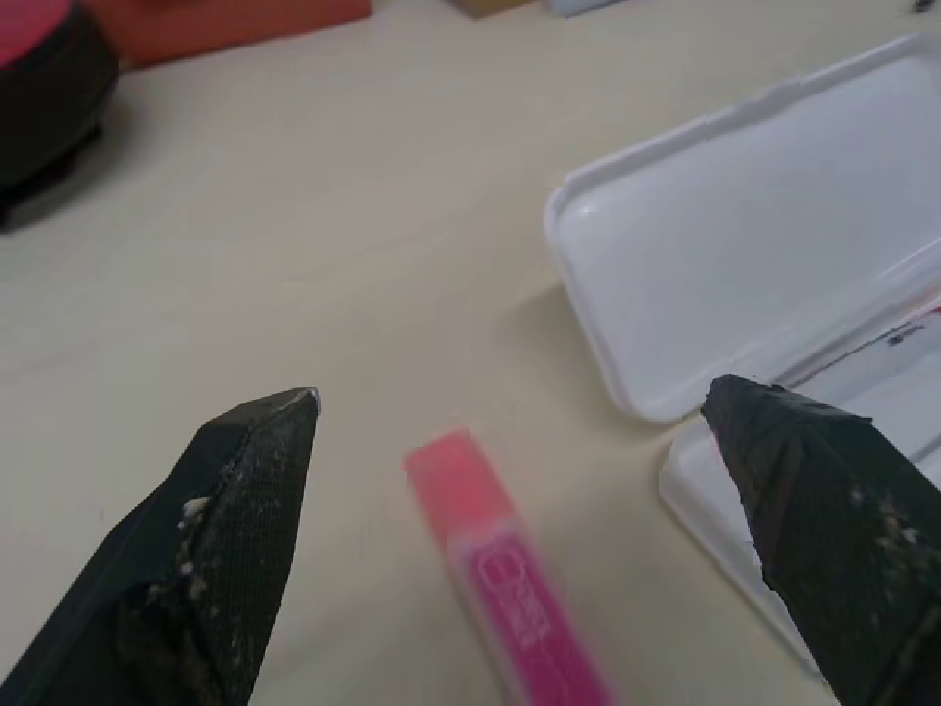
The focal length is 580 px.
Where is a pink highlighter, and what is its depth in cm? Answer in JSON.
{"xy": [465, 503], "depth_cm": 19.0}
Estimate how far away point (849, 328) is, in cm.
21.6
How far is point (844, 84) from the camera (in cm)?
21.9
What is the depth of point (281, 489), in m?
0.083
